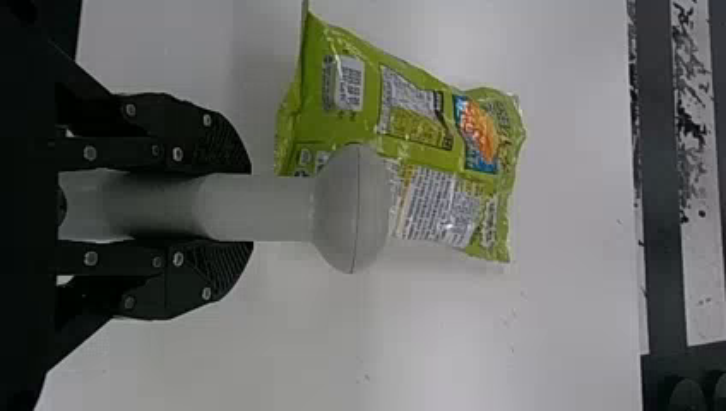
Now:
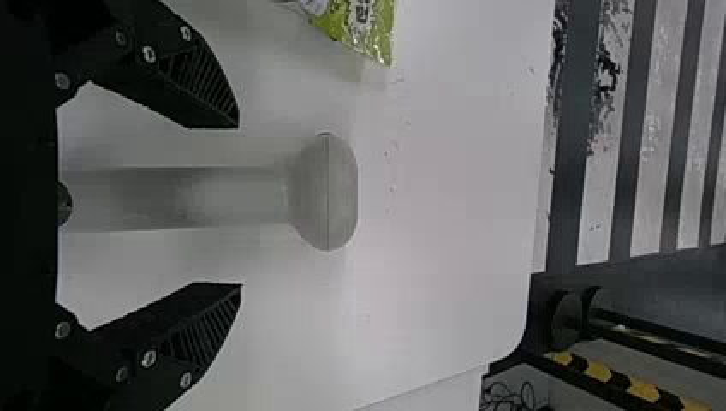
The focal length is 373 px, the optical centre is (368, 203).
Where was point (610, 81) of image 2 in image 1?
[696, 143]
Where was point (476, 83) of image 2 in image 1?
[573, 246]
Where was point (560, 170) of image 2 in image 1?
[651, 241]
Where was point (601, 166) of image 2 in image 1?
[701, 233]
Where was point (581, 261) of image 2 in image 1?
[692, 341]
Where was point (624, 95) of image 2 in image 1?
[715, 154]
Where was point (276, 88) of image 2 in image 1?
[430, 291]
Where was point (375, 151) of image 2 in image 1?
[499, 321]
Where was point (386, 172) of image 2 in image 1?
[507, 336]
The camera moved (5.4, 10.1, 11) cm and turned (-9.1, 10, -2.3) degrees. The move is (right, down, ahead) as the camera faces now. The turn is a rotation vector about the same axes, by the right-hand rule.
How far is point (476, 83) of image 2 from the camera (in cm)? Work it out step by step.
Match in image 1: (573, 246)
Lens distortion: small
With the camera's turn undone = (573, 246) rotated by (9.1, -10, 2.3) degrees = (493, 192)
Disparity in y = 192 - 83 = 109 px
Pixels from centre = 192 - 203 = -11 px
Depth = (focal length * move down - pixels from centre * move ahead) / disparity = (373 * 10.1 - (-11) * 11) / 109 = (3767.3 - (-121)) / 109 = 3888.3 / 109 = 35.7 cm
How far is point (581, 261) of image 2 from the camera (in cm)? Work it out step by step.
Match in image 1: (692, 341)
Lens distortion: small
With the camera's turn undone = (692, 341) rotated by (9.1, -10, 2.3) degrees = (578, 275)
Disparity in y = 275 - 261 = 14 px
Pixels from centre = 275 - 203 = 72 px
Depth = (focal length * move down - pixels from centre * move ahead) / disparity = (373 * 10.1 - 72 * 11) / 14 = (3767.3 - 792) / 14 = 2975.3 / 14 = 212.5 cm
